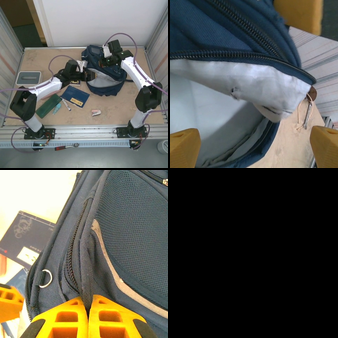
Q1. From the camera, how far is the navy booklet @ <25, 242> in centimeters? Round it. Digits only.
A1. 36

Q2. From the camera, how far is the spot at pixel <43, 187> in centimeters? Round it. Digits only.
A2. 38

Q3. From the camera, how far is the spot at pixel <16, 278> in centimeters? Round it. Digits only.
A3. 37

